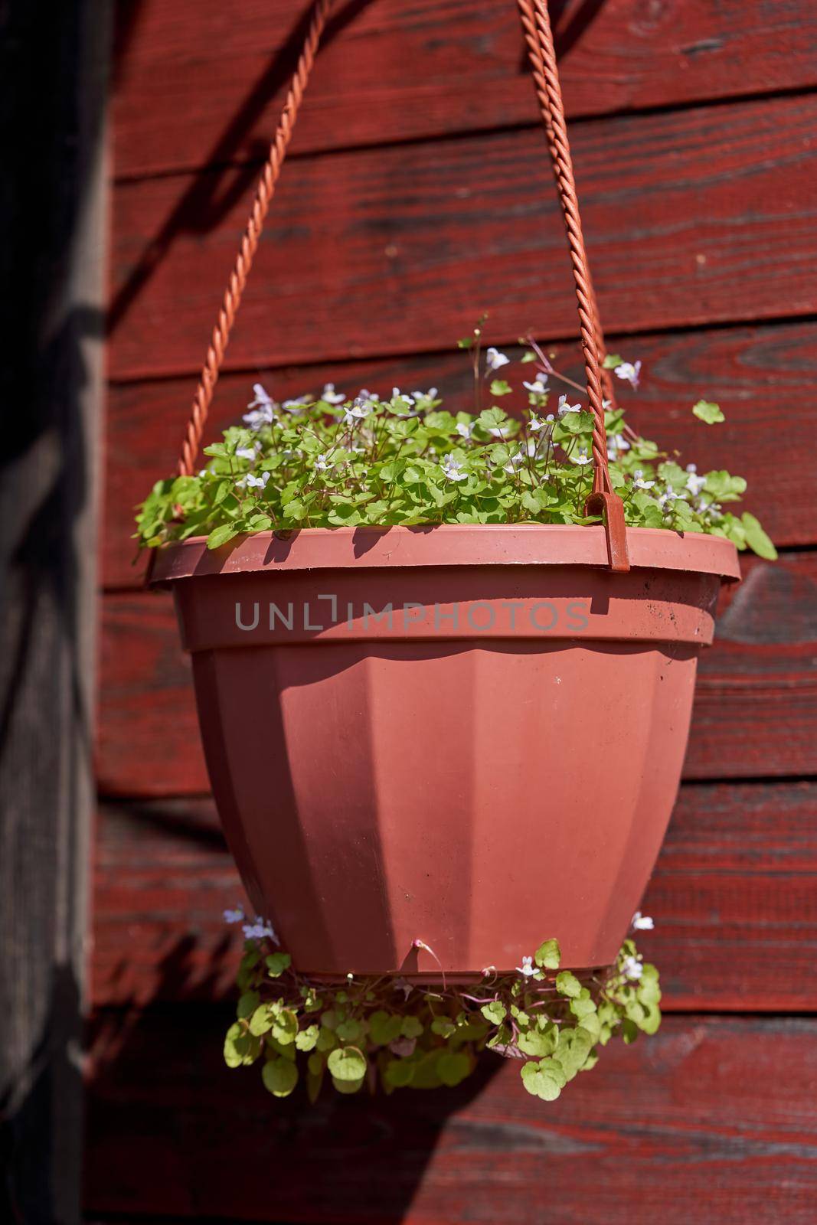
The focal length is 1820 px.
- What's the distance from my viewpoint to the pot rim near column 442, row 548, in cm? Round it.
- Estimated at 77 cm.
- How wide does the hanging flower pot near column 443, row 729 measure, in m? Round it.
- Just about 0.21 m.
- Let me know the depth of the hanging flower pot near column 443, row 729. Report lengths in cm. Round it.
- Maybe 78 cm.
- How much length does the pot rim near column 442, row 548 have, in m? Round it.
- Probably 0.25 m.
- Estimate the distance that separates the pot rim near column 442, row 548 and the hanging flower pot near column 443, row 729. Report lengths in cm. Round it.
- I'd say 8 cm.
